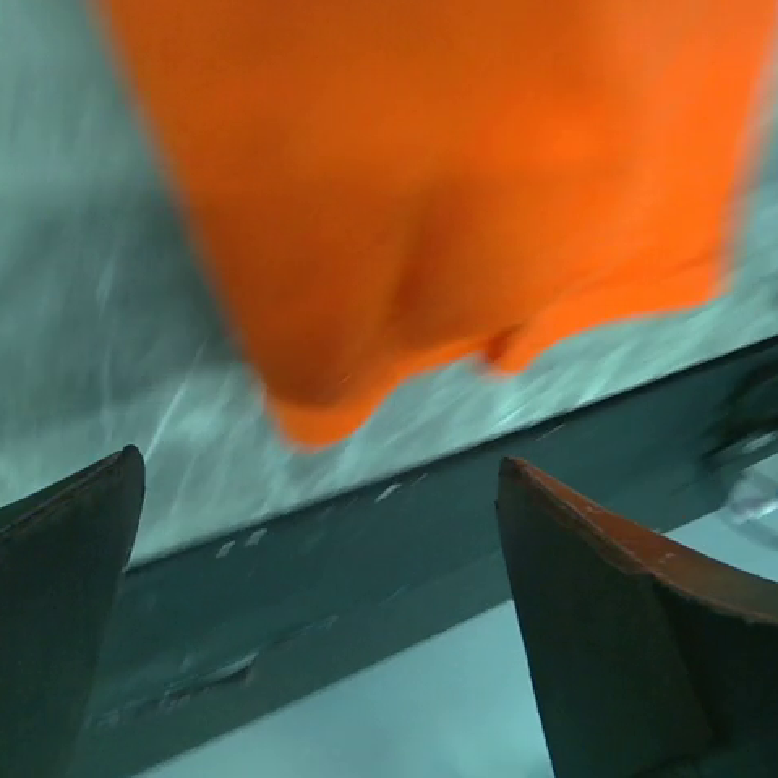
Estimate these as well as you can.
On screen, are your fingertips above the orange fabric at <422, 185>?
no
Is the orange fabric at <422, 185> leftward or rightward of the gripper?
right
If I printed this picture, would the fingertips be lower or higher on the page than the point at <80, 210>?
lower
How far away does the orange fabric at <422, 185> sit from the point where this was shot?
15.2 cm
